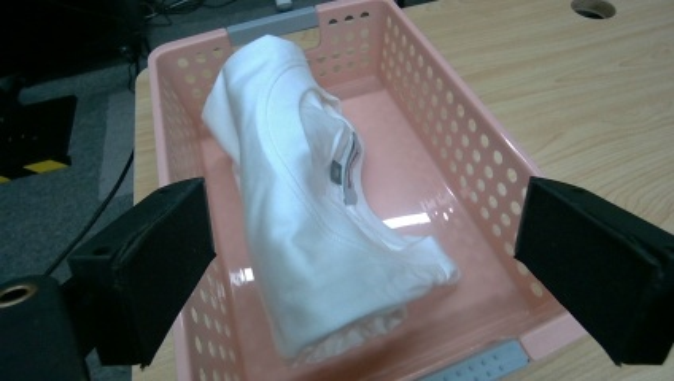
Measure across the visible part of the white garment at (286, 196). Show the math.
Actual span: about 21.2 cm
Edge pixels: (212, 91), (384, 333)
Apparent span = sqrt((384 - 212)^2 + (333 - 91)^2) = 297 px
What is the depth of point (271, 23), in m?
0.292
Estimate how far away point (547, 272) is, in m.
0.085
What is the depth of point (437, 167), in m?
0.296
